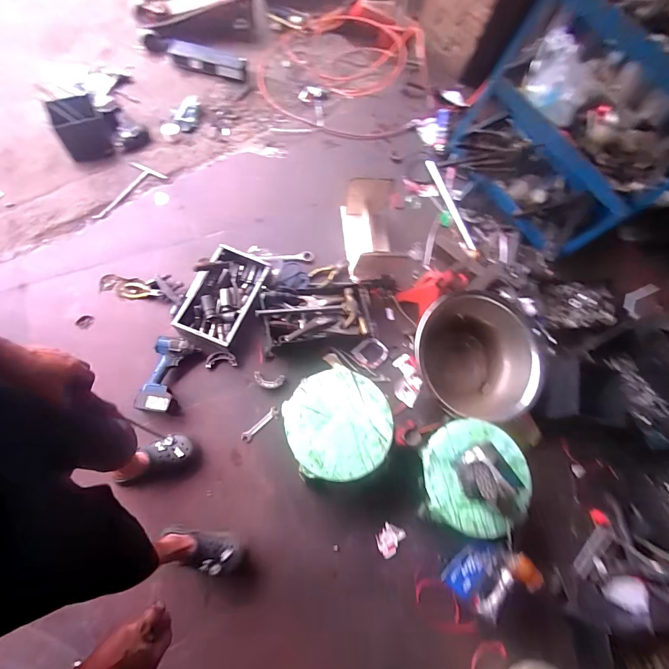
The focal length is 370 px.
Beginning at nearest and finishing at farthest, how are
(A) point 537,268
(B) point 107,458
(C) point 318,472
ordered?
1. (B) point 107,458
2. (C) point 318,472
3. (A) point 537,268

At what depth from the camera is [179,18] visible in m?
2.053

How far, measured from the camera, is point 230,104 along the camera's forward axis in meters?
1.826

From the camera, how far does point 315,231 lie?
1.464 meters

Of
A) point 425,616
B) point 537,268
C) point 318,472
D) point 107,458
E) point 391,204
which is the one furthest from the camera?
point 391,204

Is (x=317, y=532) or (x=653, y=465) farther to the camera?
(x=653, y=465)

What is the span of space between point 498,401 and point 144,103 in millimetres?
2107

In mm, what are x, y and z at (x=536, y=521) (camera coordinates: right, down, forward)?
(676, 625, 1249)

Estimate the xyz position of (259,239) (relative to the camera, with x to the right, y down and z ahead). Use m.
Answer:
(-0.298, -0.377, 1.435)

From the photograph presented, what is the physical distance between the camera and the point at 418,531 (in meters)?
1.129

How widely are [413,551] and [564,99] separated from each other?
1.424 m

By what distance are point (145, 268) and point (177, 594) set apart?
1.045 metres

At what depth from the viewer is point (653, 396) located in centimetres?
133.0

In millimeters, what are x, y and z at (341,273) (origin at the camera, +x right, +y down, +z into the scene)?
(24, -235, 1403)

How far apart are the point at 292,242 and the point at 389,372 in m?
0.633

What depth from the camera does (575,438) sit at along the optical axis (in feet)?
4.205

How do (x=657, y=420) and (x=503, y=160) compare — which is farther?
(x=503, y=160)

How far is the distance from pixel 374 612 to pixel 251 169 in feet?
5.556

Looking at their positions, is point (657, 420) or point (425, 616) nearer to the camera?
point (425, 616)

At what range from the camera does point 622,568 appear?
47.05 inches

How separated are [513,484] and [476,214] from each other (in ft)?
3.465

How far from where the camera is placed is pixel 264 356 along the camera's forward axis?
48.83 inches

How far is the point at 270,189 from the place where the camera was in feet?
5.066
